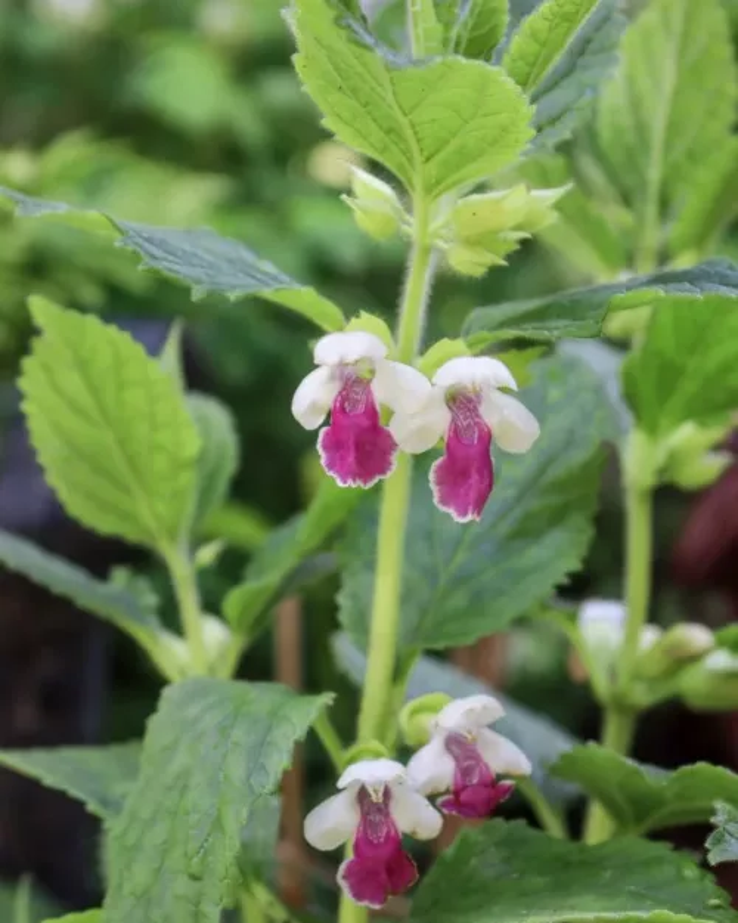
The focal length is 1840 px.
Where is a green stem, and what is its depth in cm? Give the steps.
Pixel: (632, 638)
Edges: (599, 842), (626, 458)
Apparent size = √((626 − 599)² + (842 − 458)²) = 385 px
Actual size ≈ 11.0 cm
Depth = focal length × actual size ÷ apparent size = 1840 × 11.0 ÷ 385 = 52.6 cm
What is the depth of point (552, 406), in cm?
49.7
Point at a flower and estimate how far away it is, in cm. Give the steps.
Pixel: (467, 430)
Edges: (449, 511), (483, 356)
Apparent size = √((483 − 449)² + (511 − 356)²) = 159 px
Actual size ≈ 3.5 cm
Depth = focal length × actual size ÷ apparent size = 1840 × 3.5 ÷ 159 = 40.5 cm
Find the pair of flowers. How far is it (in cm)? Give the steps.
Pixel: (414, 417)
Edges: (298, 387), (529, 446)
Apparent size = √((529 − 298)² + (446 − 387)²) = 238 px
Actual size ≈ 5.2 cm
Depth = focal length × actual size ÷ apparent size = 1840 × 5.2 ÷ 238 = 40.2 cm
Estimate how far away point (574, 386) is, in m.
0.500
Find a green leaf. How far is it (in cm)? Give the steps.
Pixel: (504, 532)
Edges: (362, 647), (607, 414)
Apparent size = √((607 − 362)² + (647 − 414)²) = 338 px
Actual size ≈ 8.8 cm
Depth = focal length × actual size ÷ apparent size = 1840 × 8.8 ÷ 338 = 47.9 cm
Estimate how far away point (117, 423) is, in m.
0.475
